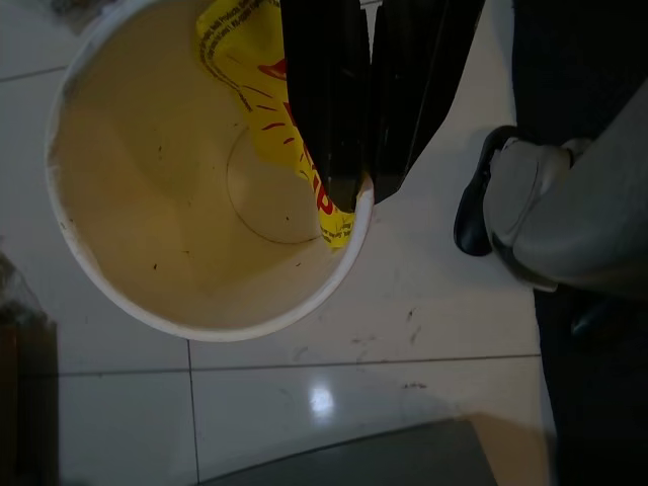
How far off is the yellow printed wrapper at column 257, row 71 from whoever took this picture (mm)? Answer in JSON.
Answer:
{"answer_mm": 104}
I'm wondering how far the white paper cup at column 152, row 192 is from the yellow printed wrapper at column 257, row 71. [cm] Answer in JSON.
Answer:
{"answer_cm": 6.0}
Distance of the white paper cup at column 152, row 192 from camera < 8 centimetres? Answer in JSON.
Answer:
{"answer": false}
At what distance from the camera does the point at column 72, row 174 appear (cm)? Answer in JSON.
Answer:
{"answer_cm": 10.2}
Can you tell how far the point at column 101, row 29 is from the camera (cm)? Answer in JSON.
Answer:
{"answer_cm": 8.8}
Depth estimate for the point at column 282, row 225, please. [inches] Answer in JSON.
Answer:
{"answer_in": 6.6}
